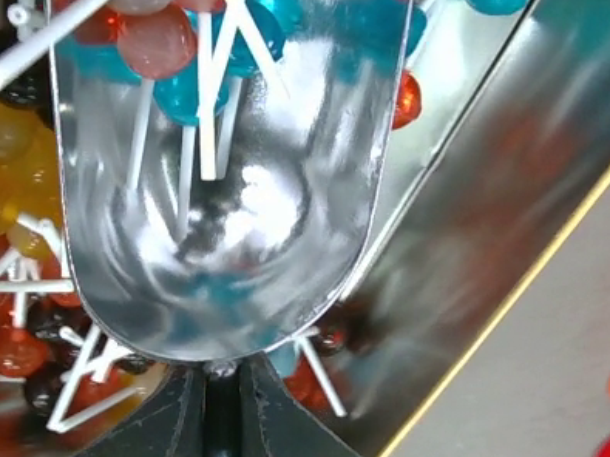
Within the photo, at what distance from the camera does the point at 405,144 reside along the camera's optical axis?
0.168 metres

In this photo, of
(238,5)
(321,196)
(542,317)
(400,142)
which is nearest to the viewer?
(238,5)

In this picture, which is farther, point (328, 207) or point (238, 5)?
point (328, 207)

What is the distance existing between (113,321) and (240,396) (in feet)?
0.092

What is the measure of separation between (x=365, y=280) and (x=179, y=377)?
3.17 inches

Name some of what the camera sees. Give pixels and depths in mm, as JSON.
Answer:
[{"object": "scoop", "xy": [227, 215], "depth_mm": 124}]

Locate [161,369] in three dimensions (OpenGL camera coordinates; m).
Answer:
(-0.039, -0.039, -0.161)

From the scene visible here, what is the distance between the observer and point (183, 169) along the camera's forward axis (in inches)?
4.67

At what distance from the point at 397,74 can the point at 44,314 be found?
0.320 feet

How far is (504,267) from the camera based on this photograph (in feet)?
0.480

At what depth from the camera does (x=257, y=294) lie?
125 millimetres

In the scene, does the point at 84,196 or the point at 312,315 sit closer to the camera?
the point at 84,196

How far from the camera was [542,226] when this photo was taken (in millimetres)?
141

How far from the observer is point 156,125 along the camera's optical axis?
0.114 m

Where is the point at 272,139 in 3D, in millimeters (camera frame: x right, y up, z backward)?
(-7, 17, -122)

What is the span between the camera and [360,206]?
12.2 cm

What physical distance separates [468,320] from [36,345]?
10.7 centimetres

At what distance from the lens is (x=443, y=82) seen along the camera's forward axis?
0.522 feet
